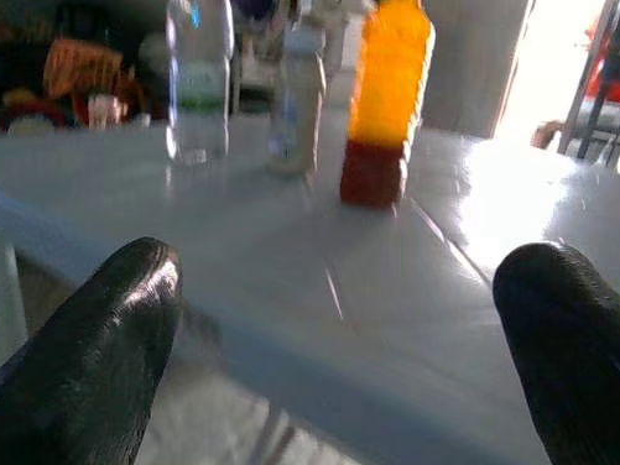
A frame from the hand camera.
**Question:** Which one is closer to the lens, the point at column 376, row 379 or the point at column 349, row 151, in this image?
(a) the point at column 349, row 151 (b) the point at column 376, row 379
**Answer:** b

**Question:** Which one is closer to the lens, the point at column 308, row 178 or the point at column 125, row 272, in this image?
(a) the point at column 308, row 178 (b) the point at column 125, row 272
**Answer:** b

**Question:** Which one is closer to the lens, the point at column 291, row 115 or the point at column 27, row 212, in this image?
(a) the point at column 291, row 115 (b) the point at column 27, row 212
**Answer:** b

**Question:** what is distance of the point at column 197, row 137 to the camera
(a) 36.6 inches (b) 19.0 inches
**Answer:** b

